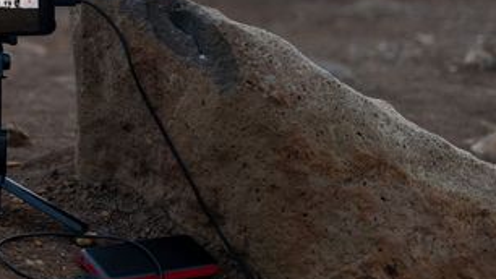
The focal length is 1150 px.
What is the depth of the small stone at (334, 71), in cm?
1126.6
